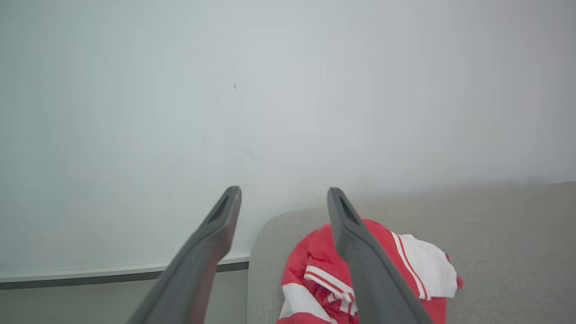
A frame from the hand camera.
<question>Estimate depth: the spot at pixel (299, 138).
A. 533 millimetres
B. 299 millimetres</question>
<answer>A</answer>
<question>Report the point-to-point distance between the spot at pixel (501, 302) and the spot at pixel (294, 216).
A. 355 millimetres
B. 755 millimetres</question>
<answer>A</answer>
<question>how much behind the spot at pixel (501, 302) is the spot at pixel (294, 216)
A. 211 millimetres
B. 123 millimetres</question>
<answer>A</answer>
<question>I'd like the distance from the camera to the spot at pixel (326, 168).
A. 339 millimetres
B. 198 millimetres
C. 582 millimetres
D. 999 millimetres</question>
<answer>C</answer>
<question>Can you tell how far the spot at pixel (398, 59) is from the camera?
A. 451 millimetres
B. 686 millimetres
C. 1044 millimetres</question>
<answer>A</answer>
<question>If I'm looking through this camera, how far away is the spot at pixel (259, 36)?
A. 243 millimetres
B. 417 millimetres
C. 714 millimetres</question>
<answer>B</answer>
